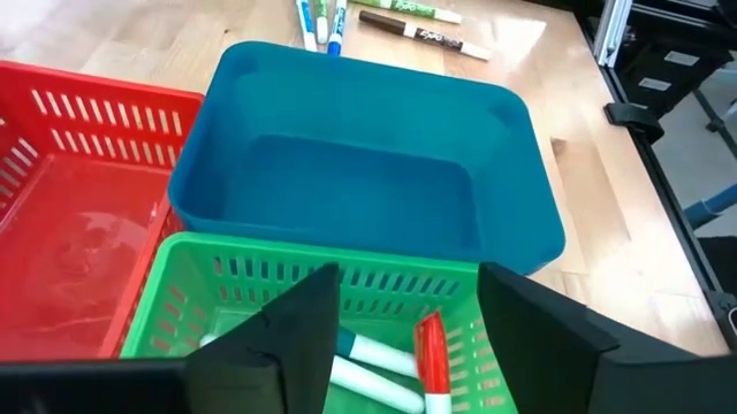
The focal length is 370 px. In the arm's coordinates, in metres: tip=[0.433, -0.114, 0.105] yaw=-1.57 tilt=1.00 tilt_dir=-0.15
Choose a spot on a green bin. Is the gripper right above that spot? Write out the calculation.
Green bin: pixel (184, 286)
Where the gripper would land: (350, 357)
Gap right in the image ≈ -0.079 m
Gap up in the image ≈ 0.020 m
Image right, in the arm's axes = (cos(yaw), sin(yaw)) = (cos(-1.57), sin(-1.57)) = (0.001, -1.000)
Image up, in the arm's axes = (-sin(yaw), cos(yaw)) = (1.000, 0.001)
Move = gap right · image right + gap up · image up = -0.079 · (0.001, -1.000) + 0.020 · (1.000, 0.001) = (0.020, 0.079) m
Goal = tip + move = (0.433, -0.114) + (0.020, 0.079) = (0.453, -0.035) m
Length of the move = √(0.020² + 0.079²) = 0.081 m
Lined up (within 0.02 m)? 0.081 ≥ 0.02, so no
